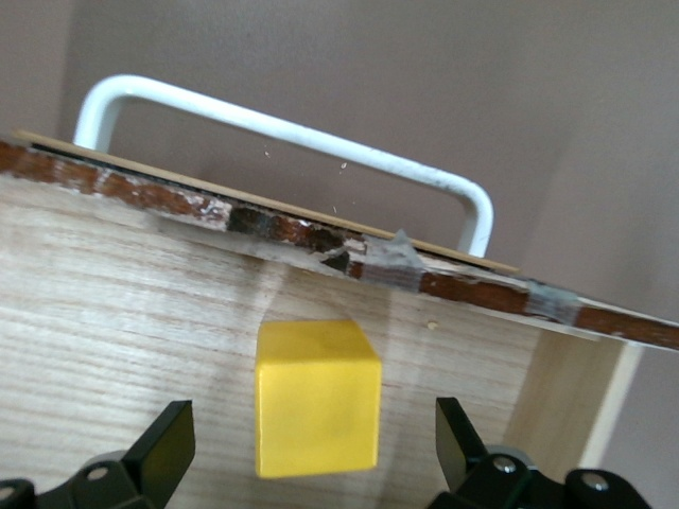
The lateral and vertical move bringing the gripper in line with the yellow block at (x=316, y=396) is 0.2 cm right and 1.1 cm up.
